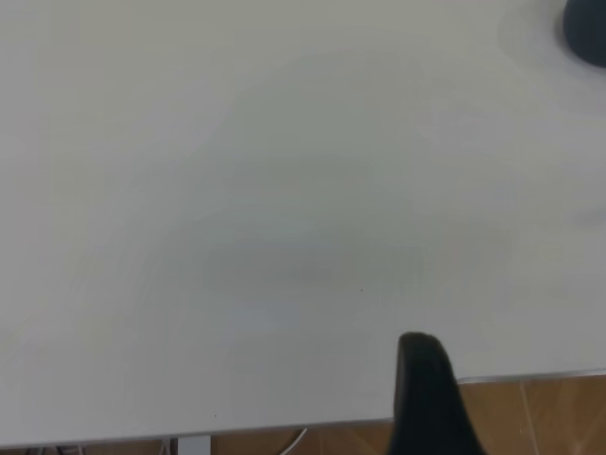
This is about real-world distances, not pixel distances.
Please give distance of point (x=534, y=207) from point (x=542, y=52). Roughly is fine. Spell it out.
seventeen centimetres

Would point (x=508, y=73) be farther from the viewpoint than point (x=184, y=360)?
yes

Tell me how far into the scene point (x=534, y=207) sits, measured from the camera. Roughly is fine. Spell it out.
fifty-two centimetres

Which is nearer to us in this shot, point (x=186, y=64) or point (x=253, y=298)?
point (x=253, y=298)

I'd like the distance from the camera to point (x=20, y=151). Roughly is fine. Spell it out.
fifty-five centimetres

